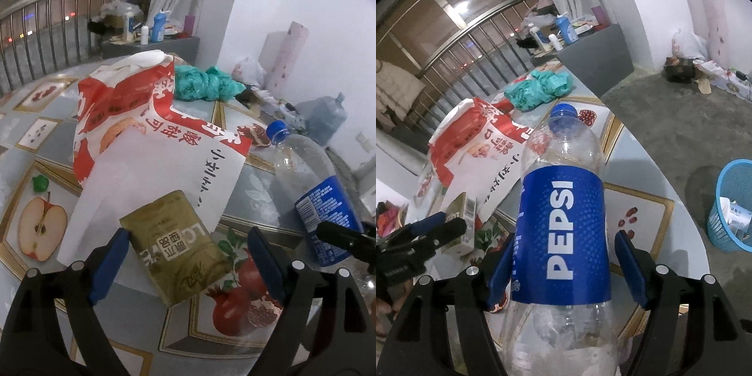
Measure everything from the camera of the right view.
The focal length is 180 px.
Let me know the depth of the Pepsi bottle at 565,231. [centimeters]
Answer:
8.8 centimeters
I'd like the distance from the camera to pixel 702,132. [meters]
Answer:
0.603 meters
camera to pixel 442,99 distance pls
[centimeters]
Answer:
171.1 centimeters
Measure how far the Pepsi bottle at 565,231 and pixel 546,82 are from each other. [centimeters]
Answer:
23.8 centimeters
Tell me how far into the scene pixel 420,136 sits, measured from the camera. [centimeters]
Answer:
178.9 centimeters
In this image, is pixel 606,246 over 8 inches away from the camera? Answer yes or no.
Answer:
no
